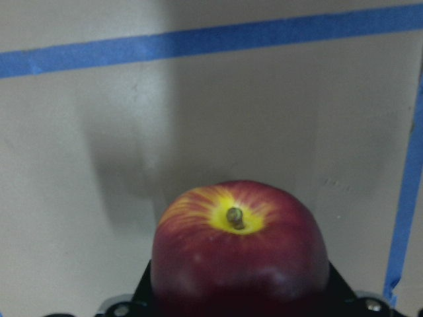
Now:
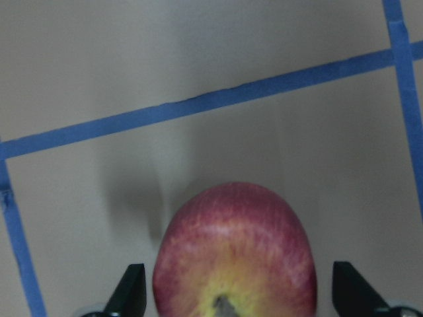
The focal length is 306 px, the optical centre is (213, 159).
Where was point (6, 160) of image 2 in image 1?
out of view
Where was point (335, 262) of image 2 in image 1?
on the gripper
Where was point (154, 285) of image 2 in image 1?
moved
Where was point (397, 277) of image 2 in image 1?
out of view
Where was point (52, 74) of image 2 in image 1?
out of view
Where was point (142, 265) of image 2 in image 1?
on the gripper
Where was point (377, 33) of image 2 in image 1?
out of view
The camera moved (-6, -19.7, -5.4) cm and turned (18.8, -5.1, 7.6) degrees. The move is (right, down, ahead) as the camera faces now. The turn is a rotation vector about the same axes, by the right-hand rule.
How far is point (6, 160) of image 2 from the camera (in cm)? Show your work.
Match in image 1: out of view, so can't triangulate
Estimated depth ≈ 18.0 cm
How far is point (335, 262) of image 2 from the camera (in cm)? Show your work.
Match in image 1: it moves with the camera, so can't triangulate
Estimated depth ≈ 14.4 cm
